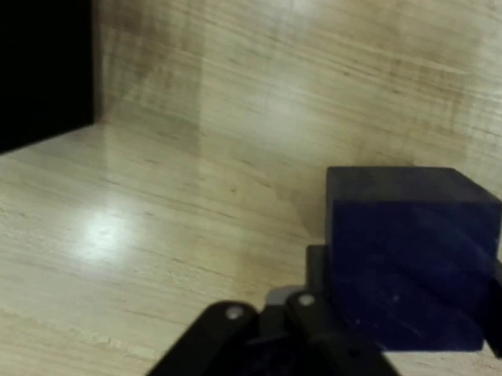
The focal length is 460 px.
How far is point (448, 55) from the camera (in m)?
0.182
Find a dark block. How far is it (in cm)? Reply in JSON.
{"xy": [414, 219], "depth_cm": 13.5}
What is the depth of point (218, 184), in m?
0.203
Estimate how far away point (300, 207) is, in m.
0.206
